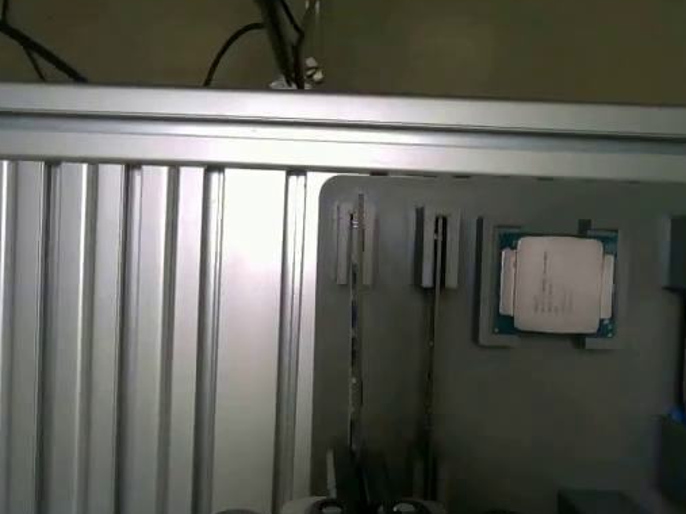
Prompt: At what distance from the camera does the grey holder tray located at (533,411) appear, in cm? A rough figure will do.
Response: 25 centimetres

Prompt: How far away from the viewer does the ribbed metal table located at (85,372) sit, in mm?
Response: 254 millimetres

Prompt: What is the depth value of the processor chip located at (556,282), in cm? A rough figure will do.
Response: 24 centimetres

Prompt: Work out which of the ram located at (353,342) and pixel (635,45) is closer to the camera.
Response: The ram located at (353,342)

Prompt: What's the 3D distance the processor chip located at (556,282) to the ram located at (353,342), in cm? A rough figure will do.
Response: 9 centimetres

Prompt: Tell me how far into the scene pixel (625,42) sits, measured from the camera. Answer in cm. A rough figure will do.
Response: 115 centimetres

